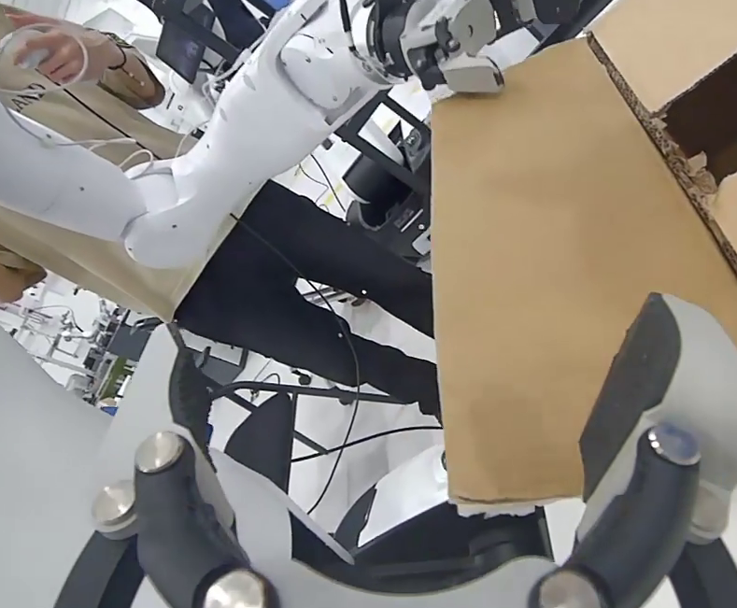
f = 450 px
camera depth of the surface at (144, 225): 572 millimeters
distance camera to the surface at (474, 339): 208 millimeters
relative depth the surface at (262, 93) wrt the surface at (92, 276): -322 millimeters
